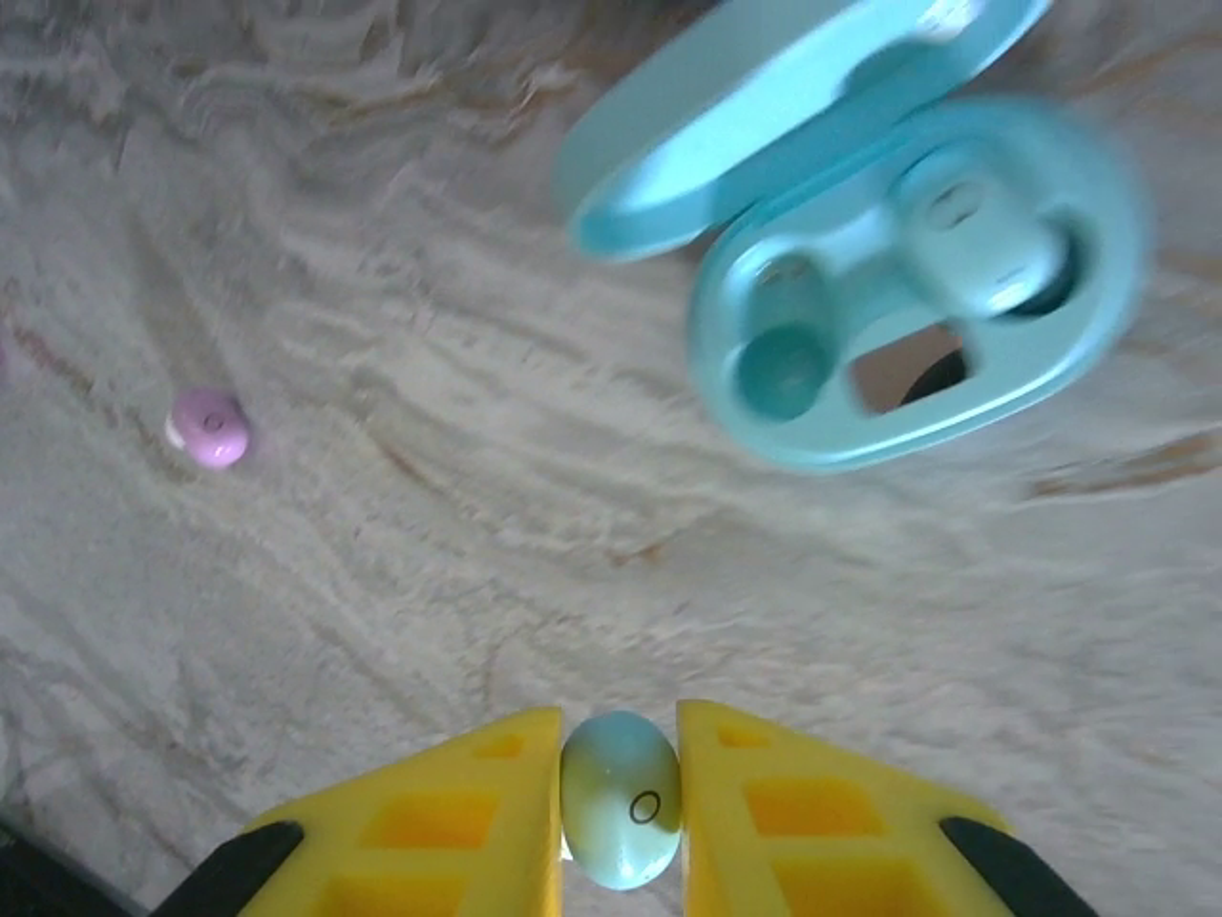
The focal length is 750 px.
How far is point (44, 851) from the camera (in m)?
0.30
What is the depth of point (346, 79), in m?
0.16
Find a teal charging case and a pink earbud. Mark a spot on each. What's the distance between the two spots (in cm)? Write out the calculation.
Teal charging case: at (770, 128), depth ≈ 9.9 cm
Pink earbud: at (205, 425), depth ≈ 18.5 cm
Gap in the image plane ≈ 12.8 cm
Depth gap = 18.5 − 9.9 = 8.6 cm
Total distance = √(gap in the image plane² + depth gap²) = √(12.8² + 8.6²) = 15.4 cm
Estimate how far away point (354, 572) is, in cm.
18.5
